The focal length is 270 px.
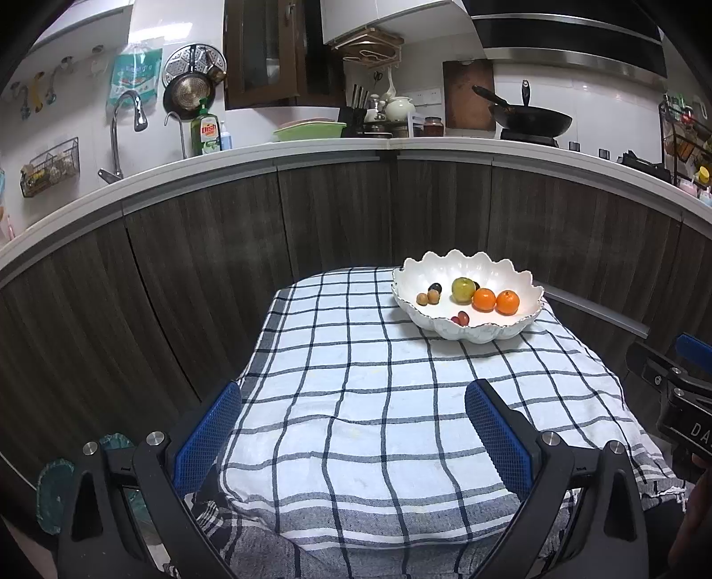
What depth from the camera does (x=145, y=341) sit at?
0.516 meters

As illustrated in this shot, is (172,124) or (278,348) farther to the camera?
(172,124)

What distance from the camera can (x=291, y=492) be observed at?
0.219 metres

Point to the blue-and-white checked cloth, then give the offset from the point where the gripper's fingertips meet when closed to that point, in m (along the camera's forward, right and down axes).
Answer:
(356, 379), offset (0.236, 0.006, 0.070)

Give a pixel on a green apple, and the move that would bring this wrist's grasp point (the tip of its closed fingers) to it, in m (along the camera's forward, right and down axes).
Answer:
[463, 288], offset (0.353, 0.209, -0.061)

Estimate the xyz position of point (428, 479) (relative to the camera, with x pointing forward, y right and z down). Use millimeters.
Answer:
(224, 76, 176)

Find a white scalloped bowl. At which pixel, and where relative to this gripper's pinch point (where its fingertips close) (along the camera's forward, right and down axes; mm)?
(516, 278), offset (351, 334, -85)

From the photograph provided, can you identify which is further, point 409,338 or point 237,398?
point 409,338

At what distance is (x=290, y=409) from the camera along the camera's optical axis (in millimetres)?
321

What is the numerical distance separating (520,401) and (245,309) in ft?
2.169

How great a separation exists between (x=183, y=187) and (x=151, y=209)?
0.287ft

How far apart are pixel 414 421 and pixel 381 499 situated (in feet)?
0.348

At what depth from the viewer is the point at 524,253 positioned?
662mm

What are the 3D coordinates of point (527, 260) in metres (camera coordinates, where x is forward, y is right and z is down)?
(0.664, 0.506, -0.122)

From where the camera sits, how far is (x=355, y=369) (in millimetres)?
386

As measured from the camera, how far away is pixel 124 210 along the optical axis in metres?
0.398

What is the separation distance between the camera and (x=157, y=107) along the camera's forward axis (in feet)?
2.073

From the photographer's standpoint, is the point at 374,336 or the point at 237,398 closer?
the point at 237,398

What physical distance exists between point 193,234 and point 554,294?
3.143ft

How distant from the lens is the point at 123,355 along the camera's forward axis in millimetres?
476
